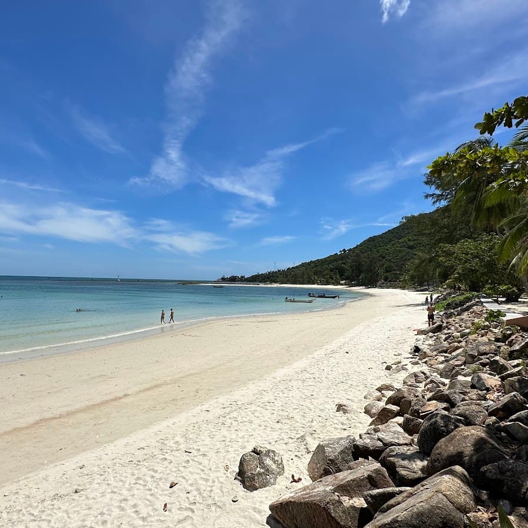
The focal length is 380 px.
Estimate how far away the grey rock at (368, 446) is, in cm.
427.7
